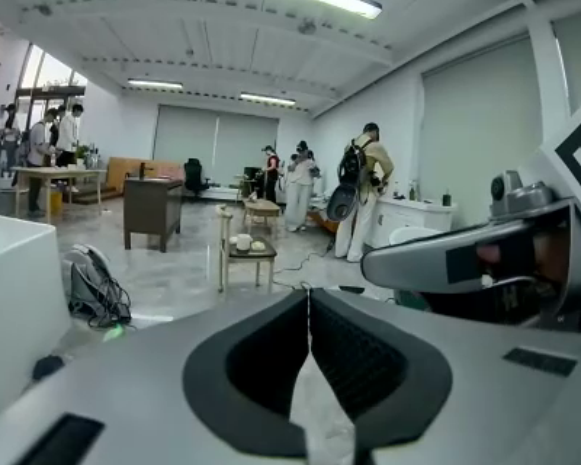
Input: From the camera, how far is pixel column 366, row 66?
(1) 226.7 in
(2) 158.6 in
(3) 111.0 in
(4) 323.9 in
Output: 3
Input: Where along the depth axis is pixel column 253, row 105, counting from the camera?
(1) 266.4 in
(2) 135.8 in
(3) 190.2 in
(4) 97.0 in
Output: 3
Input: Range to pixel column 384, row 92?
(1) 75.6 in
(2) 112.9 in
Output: 2
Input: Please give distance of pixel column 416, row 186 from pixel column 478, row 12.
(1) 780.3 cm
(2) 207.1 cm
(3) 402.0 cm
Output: 2
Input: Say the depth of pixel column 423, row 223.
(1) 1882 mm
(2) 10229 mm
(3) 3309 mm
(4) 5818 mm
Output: 1
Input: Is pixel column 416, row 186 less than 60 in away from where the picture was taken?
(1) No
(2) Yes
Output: 1
